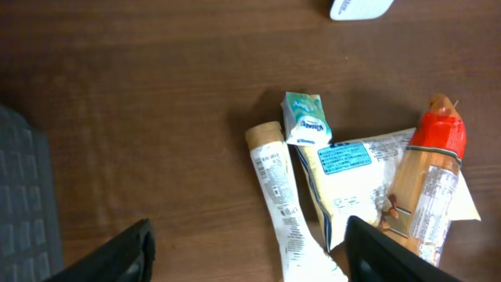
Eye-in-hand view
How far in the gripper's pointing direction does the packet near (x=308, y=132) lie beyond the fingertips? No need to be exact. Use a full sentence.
Looking down the gripper's axis, the fingertips are behind the packet near (x=308, y=132) by 22 centimeters.

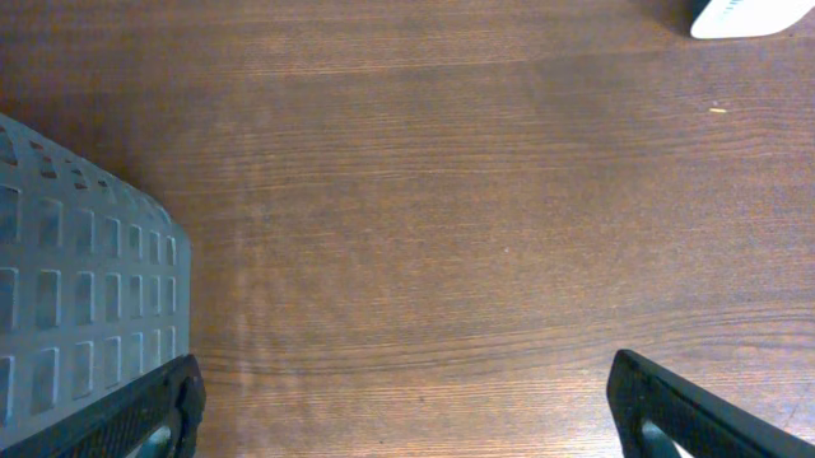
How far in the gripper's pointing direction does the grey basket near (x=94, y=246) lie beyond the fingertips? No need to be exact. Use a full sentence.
Looking down the gripper's axis, the fingertips are behind the grey basket near (x=94, y=246) by 12 centimeters.

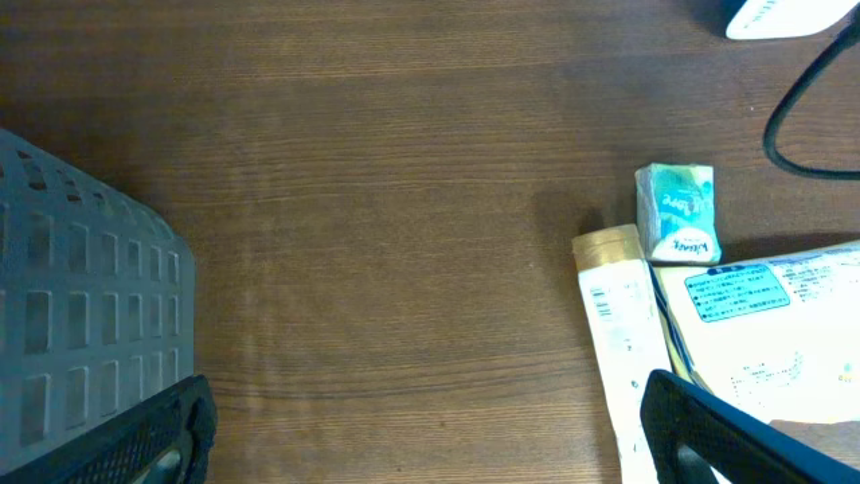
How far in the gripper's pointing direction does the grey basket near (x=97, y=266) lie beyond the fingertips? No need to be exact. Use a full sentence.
Looking down the gripper's axis, the fingertips are behind the grey basket near (x=97, y=266) by 13 centimeters.

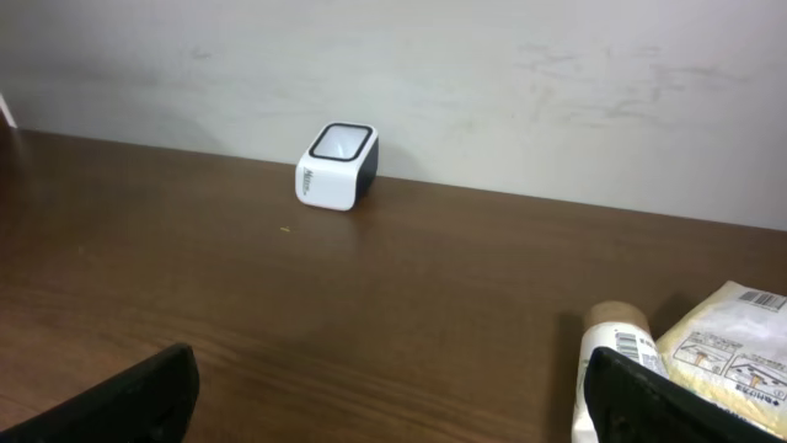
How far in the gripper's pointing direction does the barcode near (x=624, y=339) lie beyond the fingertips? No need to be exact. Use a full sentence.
Looking down the gripper's axis, the fingertips are behind the barcode near (x=624, y=339) by 15 centimeters.

